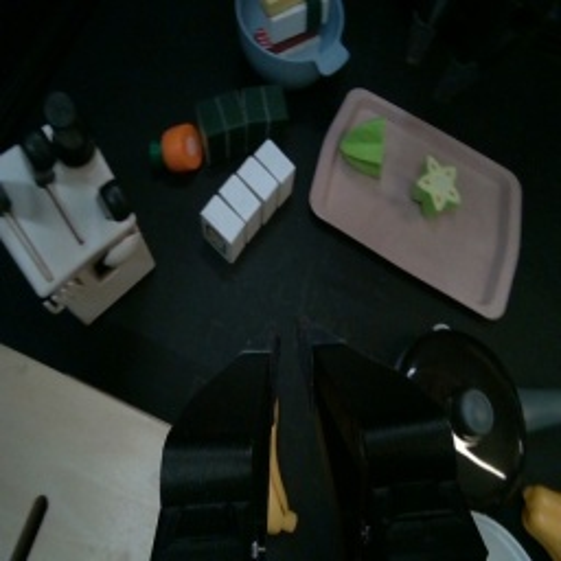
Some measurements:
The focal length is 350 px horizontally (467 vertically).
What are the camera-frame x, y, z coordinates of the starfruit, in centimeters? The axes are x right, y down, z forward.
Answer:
(15.0, -7.0, 33.1)
